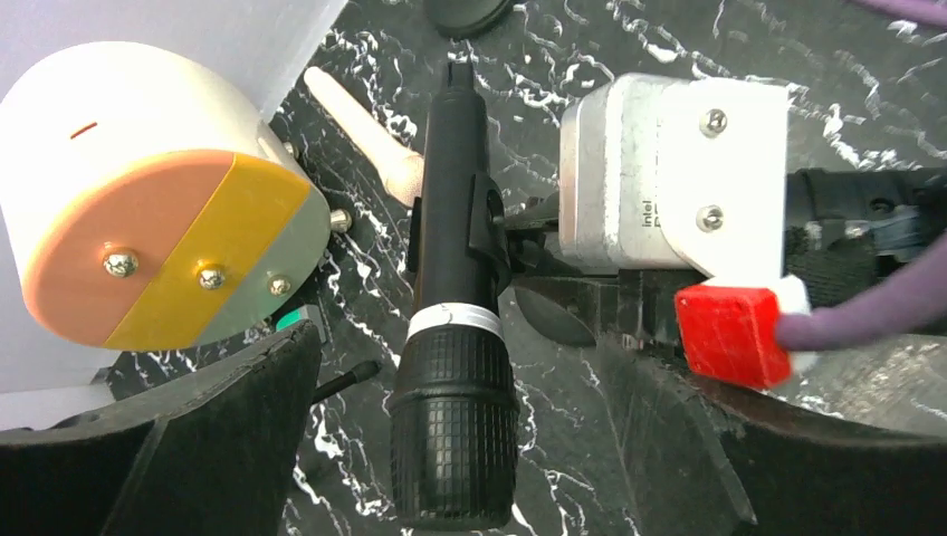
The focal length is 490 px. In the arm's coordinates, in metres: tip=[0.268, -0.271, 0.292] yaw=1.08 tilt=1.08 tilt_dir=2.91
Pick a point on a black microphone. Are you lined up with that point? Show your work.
Black microphone: at (451, 402)
Going straight down, the gripper lands at: (485, 331)
Error right in the image ≈ -0.004 m
Error up in the image ≈ -0.022 m
Image right, in the arm's axes = (cos(yaw), sin(yaw)) = (cos(1.08), sin(1.08)) = (0.471, 0.882)
Image up, in the arm's axes = (-sin(yaw), cos(yaw)) = (-0.882, 0.471)
Move = error right × image right + error up × image up = -0.004 × (0.471, 0.882) + (-0.022) × (-0.882, 0.471) = (0.018, -0.014) m
Goal = tip + move = (0.268, -0.271) + (0.018, -0.014) = (0.286, -0.285) m
Length of the move = √(0.018² + (-0.014)²) = 0.023 m
Lined up (within 0.02 m)? 0.023 ≥ 0.02, so no
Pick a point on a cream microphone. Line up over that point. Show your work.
Cream microphone: at (395, 161)
Going straight down, the gripper lands at: (485, 331)
Error right in the image ≈ -0.184 m
Error up in the image ≈ 0.170 m
Image right, in the arm's axes = (cos(yaw), sin(yaw)) = (cos(1.08), sin(1.08)) = (0.471, 0.882)
Image up, in the arm's axes = (-sin(yaw), cos(yaw)) = (-0.882, 0.471)
Move = error right × image right + error up × image up = -0.184 × (0.471, 0.882) + 0.170 × (-0.882, 0.471) = (-0.237, -0.082) m
Goal = tip + move = (0.268, -0.271) + (-0.237, -0.082) = (0.031, -0.353) m
Length of the move = √((-0.237)² + (-0.082)²) = 0.251 m
Lined up before the move (within 0.02 m)? 0.251 ≥ 0.02, so no
